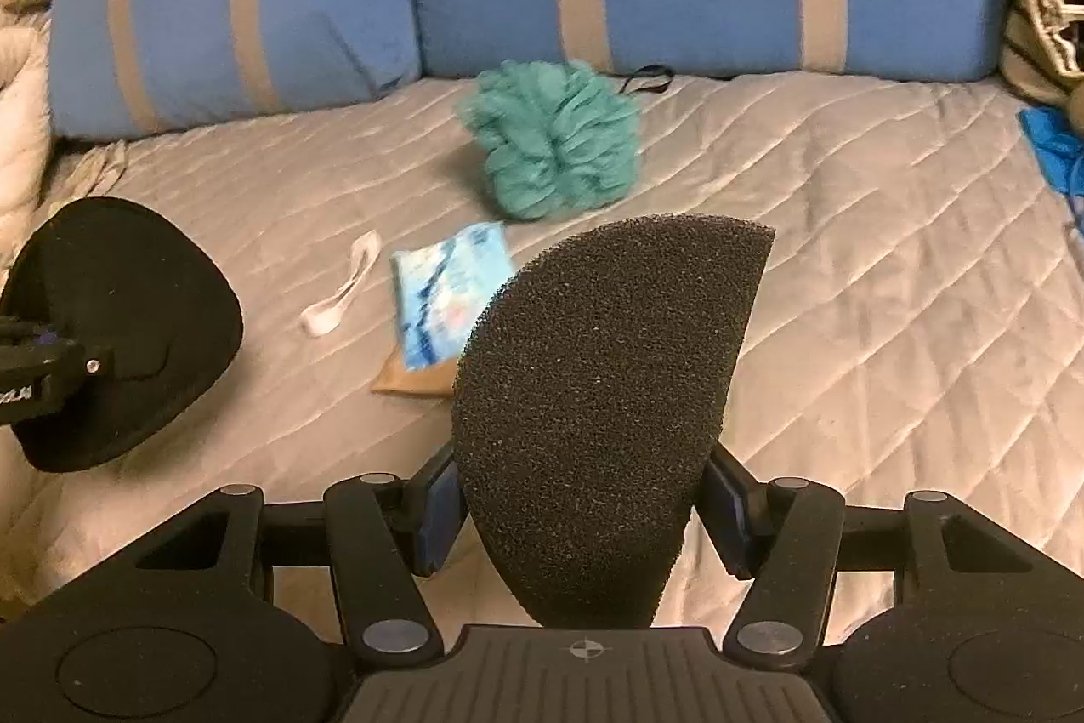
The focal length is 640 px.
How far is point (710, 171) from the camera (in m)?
0.46
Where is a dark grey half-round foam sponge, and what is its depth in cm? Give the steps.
Position in the image: (606, 389)
Edge pixels: (459, 372), (716, 443)
Size in the image = √((716 - 459)² + (443 - 372)²) = 267 px
True size ≈ 5.5 cm
Depth = focal length × true size / size in the image = 640 × 5.5 / 267 = 13.2 cm
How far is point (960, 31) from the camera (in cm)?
47.1
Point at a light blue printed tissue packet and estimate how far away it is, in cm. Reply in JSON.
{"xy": [448, 287], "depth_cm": 38.1}
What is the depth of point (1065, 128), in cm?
41.7
